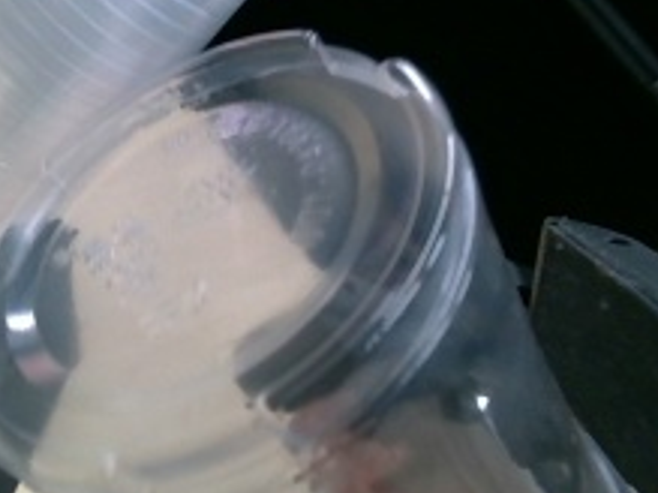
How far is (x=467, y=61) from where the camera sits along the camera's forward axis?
1.098m

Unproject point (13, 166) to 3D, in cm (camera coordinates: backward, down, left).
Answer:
(-14.0, -1.8, 7.2)

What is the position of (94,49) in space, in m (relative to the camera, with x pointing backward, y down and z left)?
(-0.131, -0.042, 0.050)

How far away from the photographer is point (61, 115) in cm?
13.8

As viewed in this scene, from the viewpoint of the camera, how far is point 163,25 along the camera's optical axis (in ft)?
0.441

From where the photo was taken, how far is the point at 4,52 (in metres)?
0.129

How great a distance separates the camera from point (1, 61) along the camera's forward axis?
0.425 feet

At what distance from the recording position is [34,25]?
0.419 feet

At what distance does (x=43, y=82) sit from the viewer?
0.132 metres

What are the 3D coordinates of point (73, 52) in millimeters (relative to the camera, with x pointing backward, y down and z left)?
(-130, -41, 54)

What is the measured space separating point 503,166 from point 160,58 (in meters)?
1.024

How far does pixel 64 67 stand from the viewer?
132 mm

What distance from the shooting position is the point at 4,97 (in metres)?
0.132
